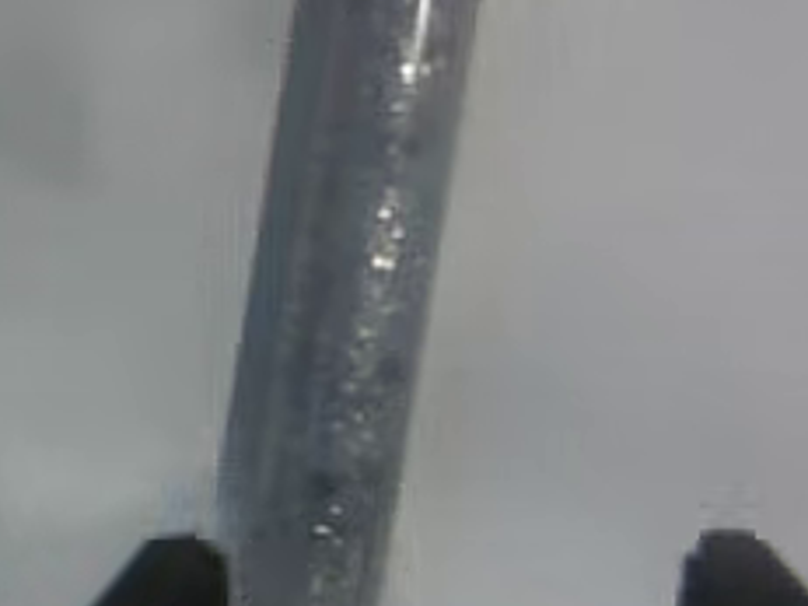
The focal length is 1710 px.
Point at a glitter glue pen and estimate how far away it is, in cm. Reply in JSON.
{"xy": [369, 260], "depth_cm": 16.9}
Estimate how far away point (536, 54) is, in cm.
17.4
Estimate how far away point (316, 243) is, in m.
0.17
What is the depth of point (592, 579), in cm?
17.6
